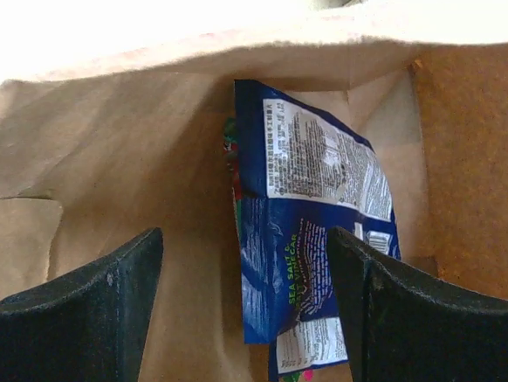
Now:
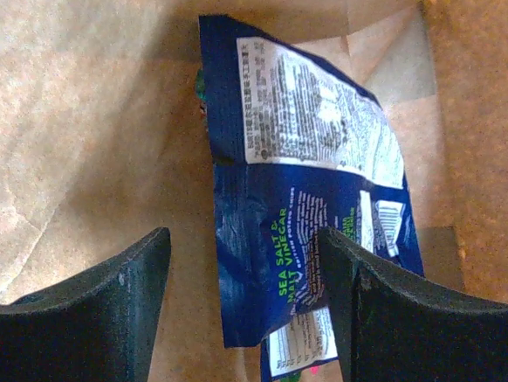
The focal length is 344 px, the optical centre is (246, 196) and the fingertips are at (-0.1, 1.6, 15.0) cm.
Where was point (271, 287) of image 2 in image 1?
[283, 296]
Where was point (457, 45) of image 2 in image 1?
[439, 103]
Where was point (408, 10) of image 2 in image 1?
[399, 71]
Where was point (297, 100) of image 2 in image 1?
[307, 148]
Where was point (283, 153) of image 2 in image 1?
[296, 190]
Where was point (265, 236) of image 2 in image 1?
[280, 256]
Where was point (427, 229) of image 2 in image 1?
[411, 258]
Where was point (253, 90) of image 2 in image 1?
[275, 140]
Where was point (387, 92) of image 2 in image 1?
[379, 137]
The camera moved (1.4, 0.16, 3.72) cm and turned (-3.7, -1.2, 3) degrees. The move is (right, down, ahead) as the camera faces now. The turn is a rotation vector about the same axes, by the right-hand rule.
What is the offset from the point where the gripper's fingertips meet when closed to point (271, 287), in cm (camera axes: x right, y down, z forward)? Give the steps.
Match in image 1: (283, 296)
Lens distortion: small
Without the rotation = (283, 296) rotated by (3.7, 1.2, -3) degrees = (294, 270)
Parallax in x = 294 - 271 = 23 px
Pixels from centre = 294 - 246 = 48 px
Depth = (focal length * move right - pixels from centre * move ahead) / parallax = (344 * 1.4 - 48 * 3.72) / 23 = (481.6 - 178.56) / 23 = 303.04 / 23 = 13.2 cm
Right of the camera = (x - centre x) * depth / focal length = (271 - 246) * 13.2 / 344 = 1.0 cm
Down from the camera = (y - centre y) * depth / focal length = (287 - 196) * 13.2 / 344 = 3.5 cm
From the fingertips = (right, down, depth) - fingertips = (1.0, 3.5, 13.2) - (-0.1, 1.6, 15.0) = (1.1, 1.9, -1.8) cm
Would closing now pinch that exact spot? maybe
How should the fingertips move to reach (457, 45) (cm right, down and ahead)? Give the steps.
Match in image 1: (439, 103)
Lens distortion: small
Without the rotation = (439, 103) rotated by (3.7, 1.2, -3) degrees = (447, 67)
Parallax in y = 67 - 45 = 22 px
Pixels from centre = 67 - 196 = -129 px
Depth = (focal length * move down - pixels from centre * move ahead) / parallax = (344 * 0.16 - (-129) * 3.72) / 22 = (55.04 - (-479.88)) / 22 = 534.92 / 22 = 24.3 cm
Right of the camera ~ 15.2 cm
Down from the camera ~ -10.9 cm
From the fingertips = (right, down, depth) - fingertips = (15.2, -10.9, 24.3) - (-0.1, 1.6, 15.0) = (15.3, -12.5, 9.3) cm
Would closing now pinch that exact spot? no
